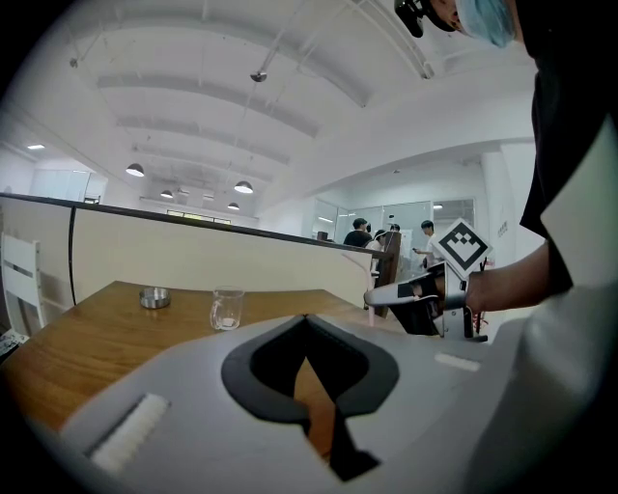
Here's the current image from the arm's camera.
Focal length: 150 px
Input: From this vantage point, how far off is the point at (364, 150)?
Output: The camera is 198 cm from the point at (364, 150).
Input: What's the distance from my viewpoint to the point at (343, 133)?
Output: About 239 cm from the camera.
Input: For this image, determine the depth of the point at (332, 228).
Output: That's 460 cm.
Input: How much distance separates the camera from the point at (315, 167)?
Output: Its depth is about 314 cm.
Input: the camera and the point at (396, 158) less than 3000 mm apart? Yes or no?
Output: Yes.
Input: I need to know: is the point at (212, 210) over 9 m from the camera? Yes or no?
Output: No.
